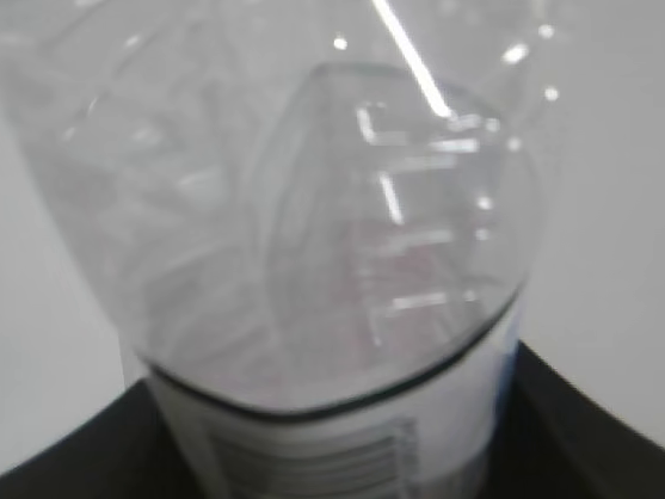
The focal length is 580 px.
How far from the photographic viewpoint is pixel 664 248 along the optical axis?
0.302 meters

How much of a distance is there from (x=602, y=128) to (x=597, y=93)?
0.077ft

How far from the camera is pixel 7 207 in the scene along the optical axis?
343 millimetres

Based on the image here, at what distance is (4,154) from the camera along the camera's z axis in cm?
34.7

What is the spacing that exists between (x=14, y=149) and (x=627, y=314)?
35.5 centimetres

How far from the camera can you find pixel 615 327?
294 mm

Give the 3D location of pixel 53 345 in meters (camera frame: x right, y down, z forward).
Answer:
(-0.162, 0.055, 0.351)

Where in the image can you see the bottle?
(325, 193)

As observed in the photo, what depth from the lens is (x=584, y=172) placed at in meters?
0.318

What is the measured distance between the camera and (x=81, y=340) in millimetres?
352

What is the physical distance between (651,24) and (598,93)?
5.1 centimetres

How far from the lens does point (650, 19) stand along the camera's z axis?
1.081ft

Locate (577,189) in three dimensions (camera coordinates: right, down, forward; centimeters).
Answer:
(13.4, -3.3, 31.6)

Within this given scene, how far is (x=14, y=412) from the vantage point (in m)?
0.341
